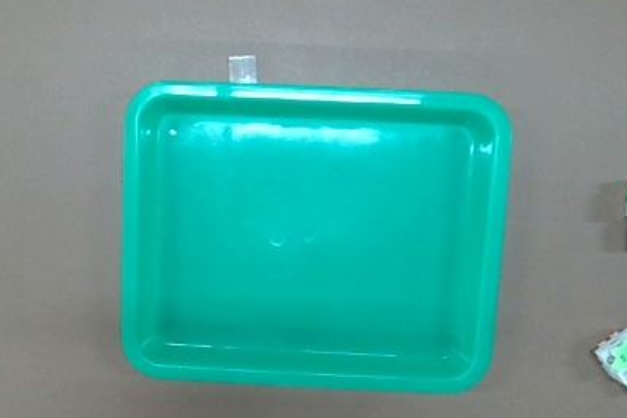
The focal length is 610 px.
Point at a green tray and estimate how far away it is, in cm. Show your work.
Pixel: (300, 98)
Opposite edges: (121, 225), (503, 246)
Span in the image = √((503 - 121)² + (246 - 225)²) = 383 px
Actual span ≈ 33.4 cm
Depth = focal length · actual span / span in the image = 610 · 33.4 / 383 = 53.2 cm
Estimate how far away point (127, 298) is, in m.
0.547
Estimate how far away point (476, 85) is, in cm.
54.3
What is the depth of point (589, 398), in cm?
58.3
